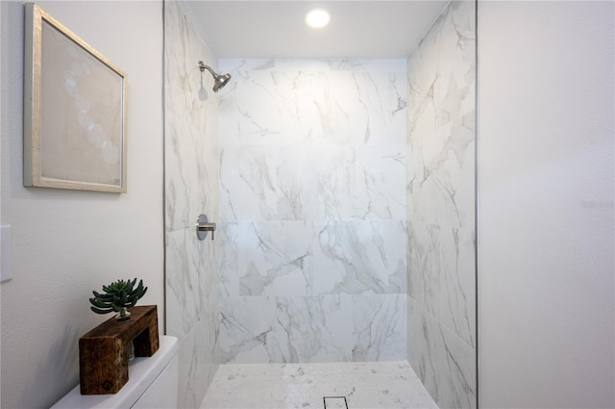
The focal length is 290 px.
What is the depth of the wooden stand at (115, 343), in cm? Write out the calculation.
Edges: (113, 316), (113, 394)
True span ≈ 19.3 cm
Span in pixels = 394 - 316 = 78 px
Depth = focal length × true span / span in pixels = 290 × 19.3 / 78 = 71.8 cm
